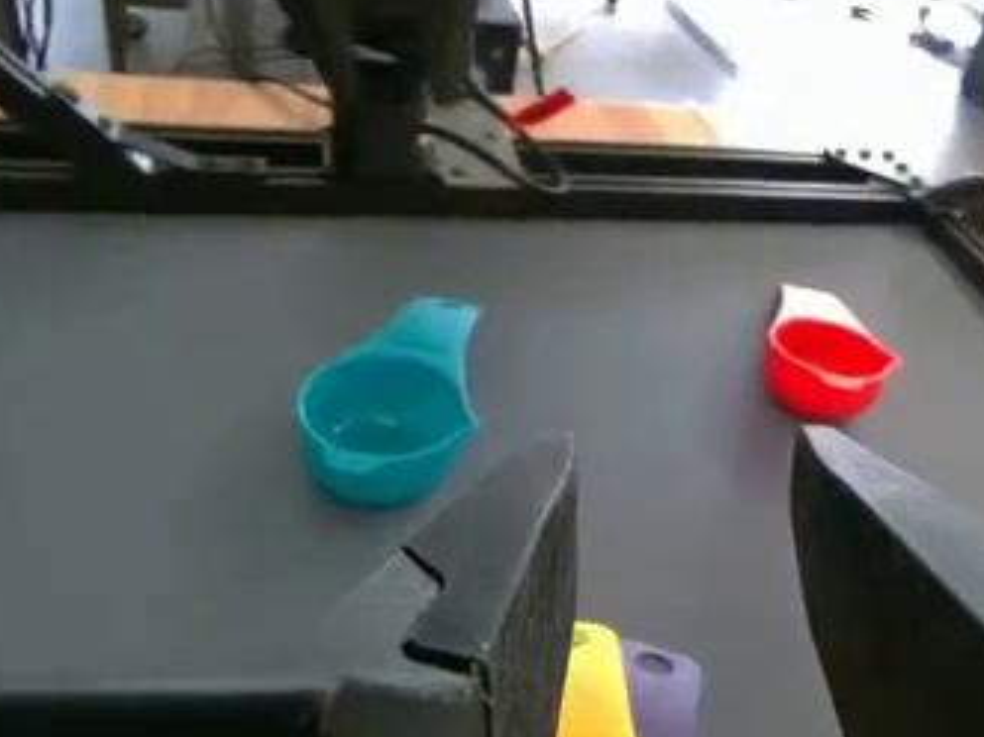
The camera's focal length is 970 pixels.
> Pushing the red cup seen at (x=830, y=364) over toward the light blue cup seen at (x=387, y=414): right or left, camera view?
left
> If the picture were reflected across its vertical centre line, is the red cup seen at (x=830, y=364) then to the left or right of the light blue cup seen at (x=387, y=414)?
left
